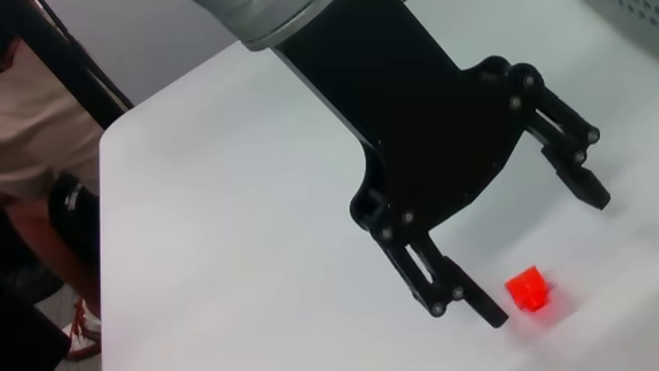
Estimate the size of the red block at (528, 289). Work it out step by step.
True size ≈ 1.6 cm
Endpoints: (520, 275), (540, 308)
Size in pixels = √((540 − 520)² + (308 − 275)²) = 39 px
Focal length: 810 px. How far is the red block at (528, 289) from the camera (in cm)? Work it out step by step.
Depth = focal length × true size ÷ size in pixels = 810 × 1.6 ÷ 39 = 33.2 cm
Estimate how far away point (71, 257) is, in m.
1.543
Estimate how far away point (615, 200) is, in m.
0.371
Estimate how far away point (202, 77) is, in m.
0.717
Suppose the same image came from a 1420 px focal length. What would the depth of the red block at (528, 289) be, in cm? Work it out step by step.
Depth = focal length × true size ÷ size in pixels = 1420 × 1.6 ÷ 39 = 58.3 cm
